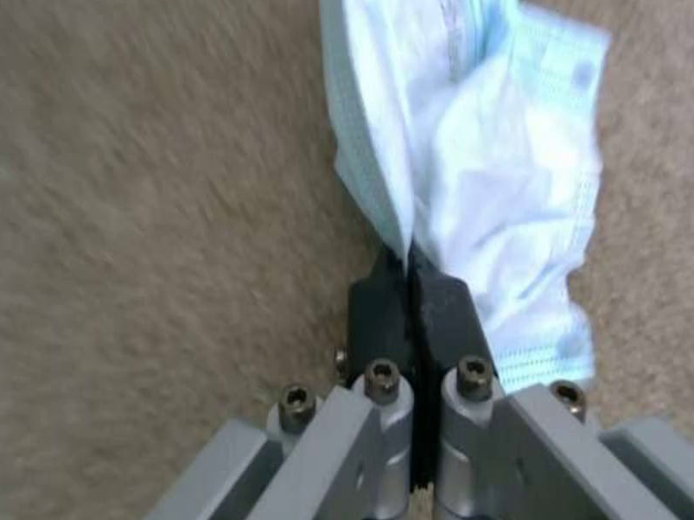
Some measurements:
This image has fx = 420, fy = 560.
Work out how far the spot at (481,41) is from the spot at (669,241).
1. 4.2 cm 2. 8.3 cm 3. 16.4 cm 4. 32.1 cm
Answer:
2
Distance between the spot at (538,255) and the spot at (463,180) please
1. 3.1 cm 2. 2.0 cm
Answer:
1
please estimate depth for the spot at (481,41)
1. 13.0 cm 2. 26.1 cm 3. 52.4 cm 4. 6.5 cm
Answer:
1
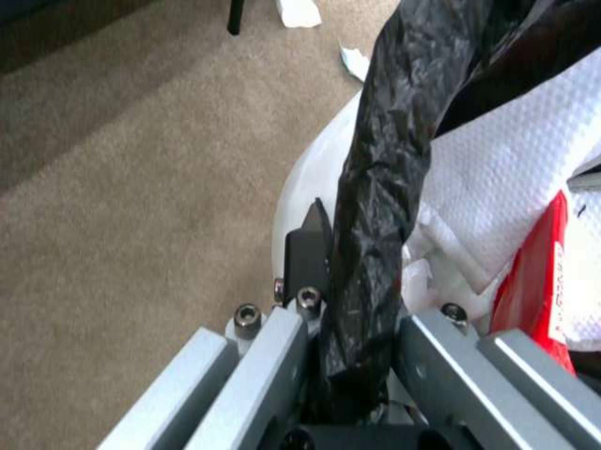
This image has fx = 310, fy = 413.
Work out how far the spot at (211,34) is from the spot at (240,144).
1. 6.1 cm 2. 10.9 cm 3. 19.7 cm
Answer:
3
Distance between the spot at (451,339) and the spot at (217,126) please
1. 99.5 cm 2. 51.7 cm
Answer:
2
please estimate depth for the spot at (211,34)
1. 60.0 cm 2. 37.9 cm
Answer:
1
